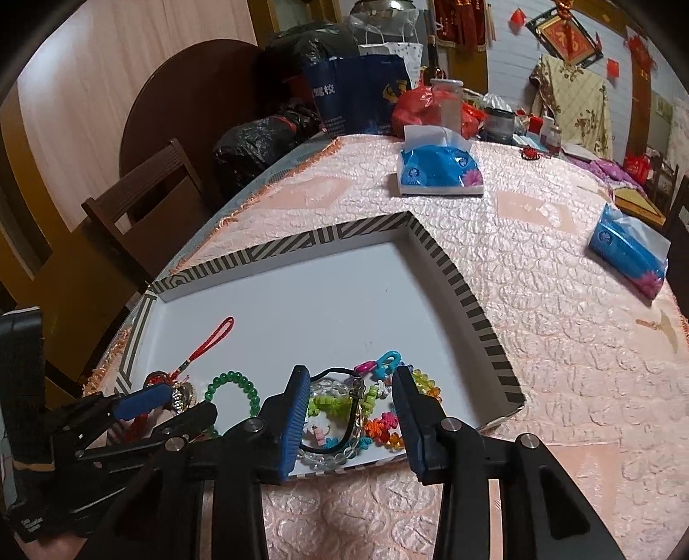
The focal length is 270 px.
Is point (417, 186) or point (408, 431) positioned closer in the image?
point (408, 431)

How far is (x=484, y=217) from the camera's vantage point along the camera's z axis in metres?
0.325

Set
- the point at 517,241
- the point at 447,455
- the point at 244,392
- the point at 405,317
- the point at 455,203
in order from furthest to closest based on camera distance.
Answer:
the point at 455,203 > the point at 517,241 > the point at 405,317 > the point at 244,392 > the point at 447,455

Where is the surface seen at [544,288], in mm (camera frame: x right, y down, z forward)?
(212, 3, 227)

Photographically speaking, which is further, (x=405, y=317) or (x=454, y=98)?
(x=454, y=98)

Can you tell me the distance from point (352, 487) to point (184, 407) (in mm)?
154

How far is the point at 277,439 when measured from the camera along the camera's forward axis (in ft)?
0.228

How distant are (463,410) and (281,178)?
0.515 m

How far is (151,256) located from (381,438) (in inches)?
28.78

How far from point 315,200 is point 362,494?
0.396 meters

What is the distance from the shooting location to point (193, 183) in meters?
0.745

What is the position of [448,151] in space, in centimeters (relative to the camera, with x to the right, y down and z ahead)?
(15.7, -20.0, 35.7)

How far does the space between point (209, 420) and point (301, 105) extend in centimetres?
127.5

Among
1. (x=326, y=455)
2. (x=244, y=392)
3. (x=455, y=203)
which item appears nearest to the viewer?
(x=326, y=455)

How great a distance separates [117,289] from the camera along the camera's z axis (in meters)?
0.540

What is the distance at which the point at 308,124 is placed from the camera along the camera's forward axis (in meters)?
0.945

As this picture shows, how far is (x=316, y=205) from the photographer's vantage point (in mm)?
407

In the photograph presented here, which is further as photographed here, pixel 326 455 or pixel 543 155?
pixel 543 155

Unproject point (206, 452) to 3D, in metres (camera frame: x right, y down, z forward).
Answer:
(-0.044, 0.053, 0.063)

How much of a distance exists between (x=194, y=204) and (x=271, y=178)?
37.2 cm

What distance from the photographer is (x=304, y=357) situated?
0.702 ft

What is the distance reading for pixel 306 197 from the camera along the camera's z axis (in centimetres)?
43.1

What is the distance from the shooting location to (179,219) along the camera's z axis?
27.67 inches
